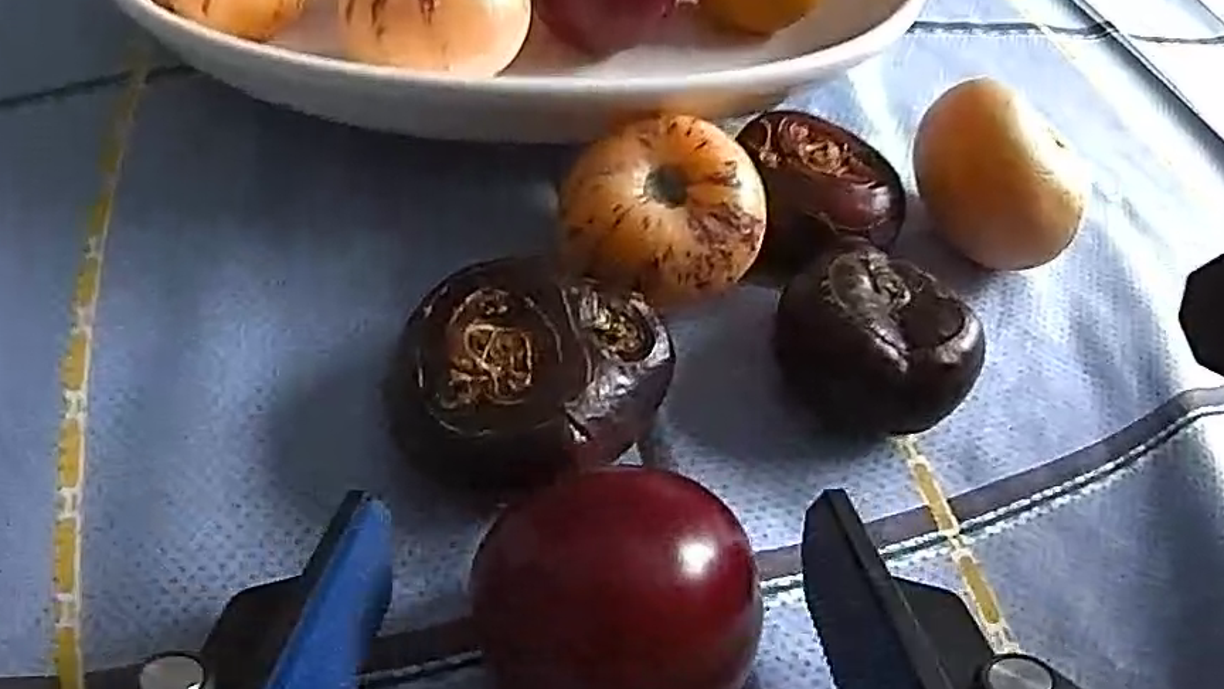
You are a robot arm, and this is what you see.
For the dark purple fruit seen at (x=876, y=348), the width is 3.8 centimetres.
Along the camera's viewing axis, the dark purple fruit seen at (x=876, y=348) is 14.9 centimetres out.
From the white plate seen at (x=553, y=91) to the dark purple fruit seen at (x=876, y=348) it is 7.6 centimetres.
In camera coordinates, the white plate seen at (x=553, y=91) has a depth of 16.2 centimetres.
